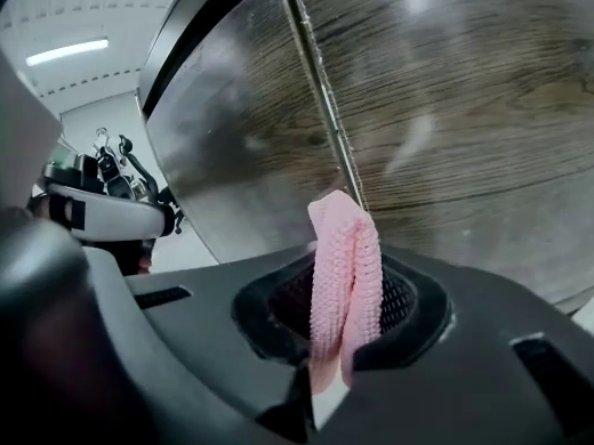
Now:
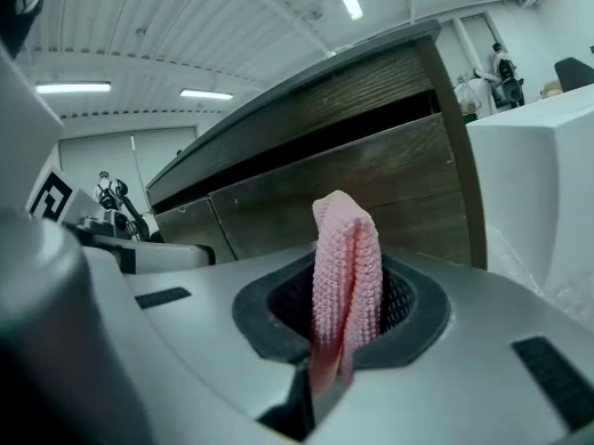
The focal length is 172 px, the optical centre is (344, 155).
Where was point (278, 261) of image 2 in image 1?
on the gripper
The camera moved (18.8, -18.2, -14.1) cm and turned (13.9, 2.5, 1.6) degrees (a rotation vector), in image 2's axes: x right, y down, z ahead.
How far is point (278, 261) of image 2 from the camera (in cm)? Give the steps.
Same point in image 1: it moves with the camera, so can't triangulate
Depth ~ 7.2 cm
